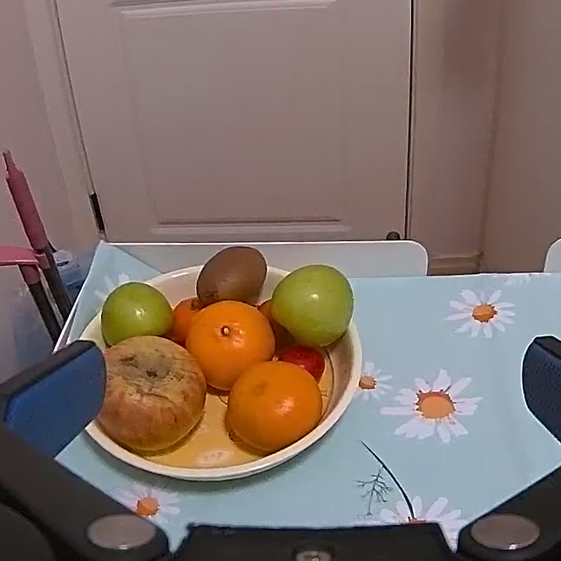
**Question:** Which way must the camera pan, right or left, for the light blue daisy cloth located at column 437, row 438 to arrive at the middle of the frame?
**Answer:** Right.

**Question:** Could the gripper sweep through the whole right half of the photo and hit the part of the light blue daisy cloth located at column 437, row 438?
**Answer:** Yes.

